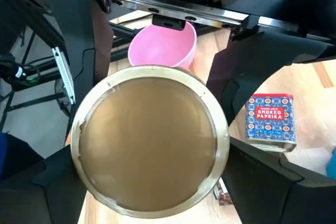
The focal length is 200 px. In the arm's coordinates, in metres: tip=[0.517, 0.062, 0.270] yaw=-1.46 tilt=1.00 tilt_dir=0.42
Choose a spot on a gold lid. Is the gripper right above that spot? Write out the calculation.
Gold lid: pixel (150, 146)
Where the gripper would land: (159, 145)
Offset right in the picture ≈ 0.009 m, after correcting for the viewing angle (in raw pixels, the point is left of the landing spot)
Offset up in the picture ≈ -0.013 m
Picture right, in the arm's axes = (cos(yaw), sin(yaw)) = (cos(-1.46), sin(-1.46)) = (0.111, -0.994)
Picture up, in the arm's axes = (-sin(yaw), cos(yaw)) = (0.994, 0.111)
Move = offset right · picture right + offset up · picture up = 0.009 · (0.111, -0.994) + (-0.013) · (0.994, 0.111) = (-0.012, -0.010) m
New position = tip + move = (0.517, 0.062) + (-0.012, -0.010) = (0.505, 0.052) m
Distance to move = √((-0.012)² + (-0.010)²) = 0.016 m
Lined up (within 0.02 m)? 0.016 < 0.02, so yes
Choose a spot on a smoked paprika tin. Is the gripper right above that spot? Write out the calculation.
Smoked paprika tin: pixel (271, 122)
Where the gripper would land: (159, 145)
Offset right in the picture ≈ 0.099 m
Offset up in the picture ≈ 0.104 m
Picture right, in the arm's axes = (cos(yaw), sin(yaw)) = (cos(-1.46), sin(-1.46)) = (0.111, -0.994)
Picture up, in the arm's axes = (-sin(yaw), cos(yaw)) = (0.994, 0.111)
Move = offset right · picture right + offset up · picture up = 0.099 · (0.111, -0.994) + 0.104 · (0.994, 0.111) = (0.114, -0.087) m
New position = tip + move = (0.517, 0.062) + (0.114, -0.087) = (0.631, -0.025) m
Distance to move = √(0.114² + (-0.087)²) = 0.143 m
Lined up (within 0.02 m)? 0.143 ≥ 0.02, so no
